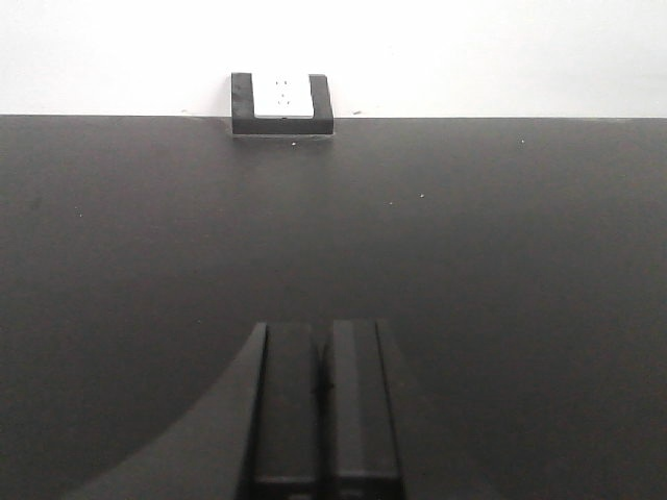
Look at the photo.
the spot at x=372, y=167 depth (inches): 25.8
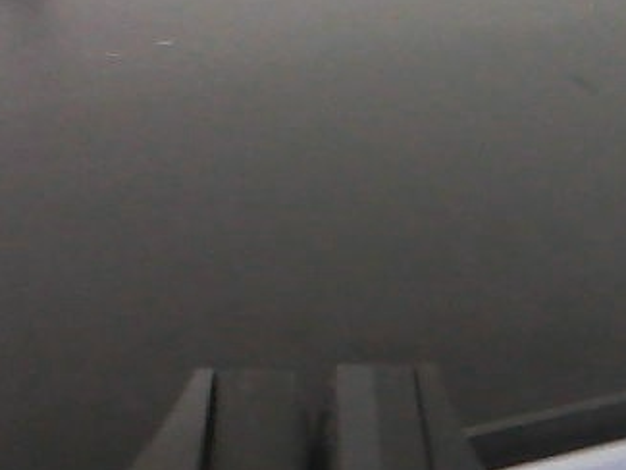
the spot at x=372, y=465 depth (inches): 3.8
